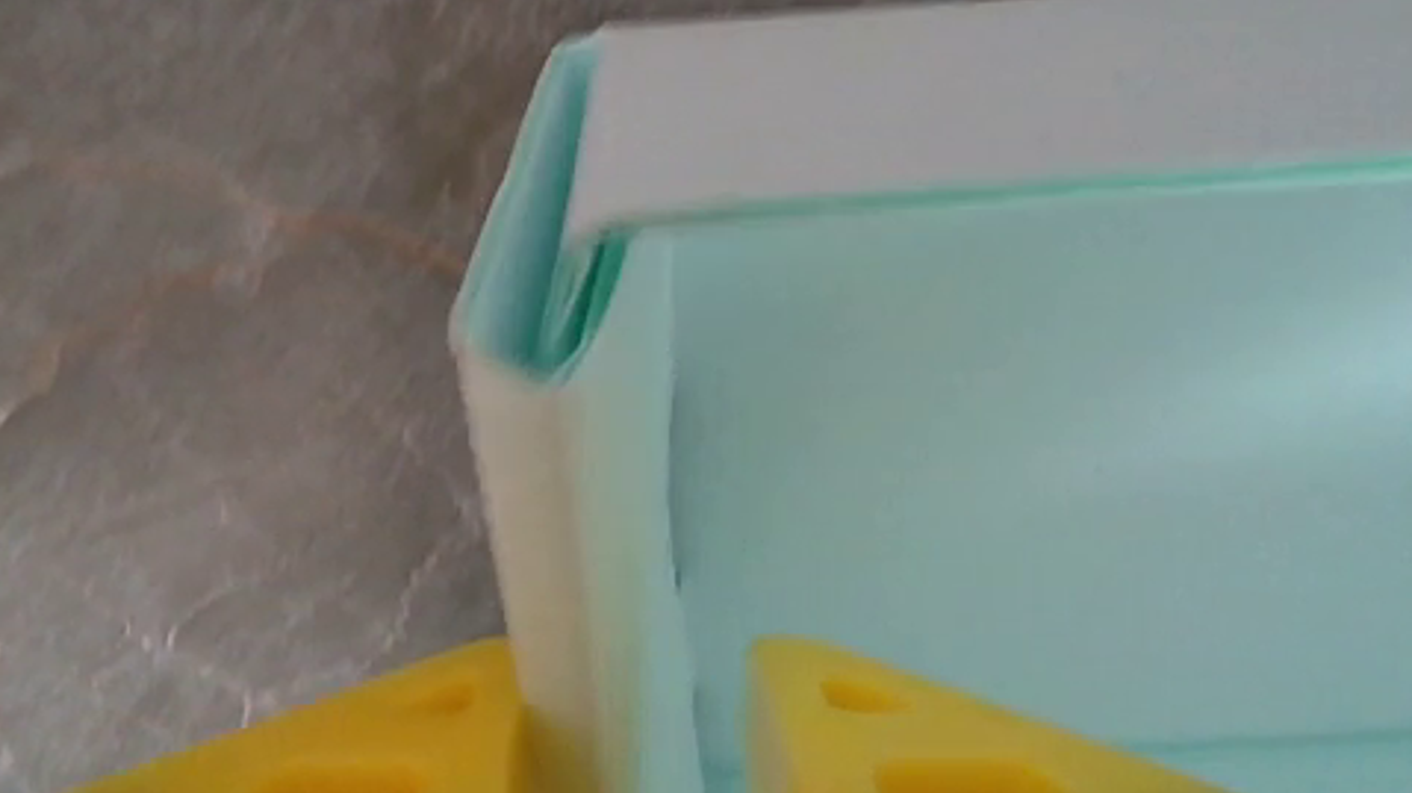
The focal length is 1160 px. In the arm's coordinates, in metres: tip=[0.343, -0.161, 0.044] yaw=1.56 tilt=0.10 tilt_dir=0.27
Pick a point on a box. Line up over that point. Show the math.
Box: pixel (1101, 361)
Where the gripper would land: (645, 688)
Error right in the picture ≈ 0.044 m
Error up in the picture ≈ 0.011 m
Picture right, in the arm's axes = (cos(yaw), sin(yaw)) = (cos(1.56), sin(1.56)) = (0.011, 1.000)
Picture up, in the arm's axes = (-sin(yaw), cos(yaw)) = (-1.000, 0.011)
Move = error right × picture right + error up × picture up = 0.044 × (0.011, 1.000) + 0.011 × (-1.000, 0.011) = (-0.011, 0.044) m
Goal = tip + move = (0.343, -0.161) + (-0.011, 0.044) = (0.332, -0.117) m
Length of the move = √((-0.011)² + 0.044²) = 0.045 m
Lined up before the move (within 0.02 m)? 0.045 ≥ 0.02, so no
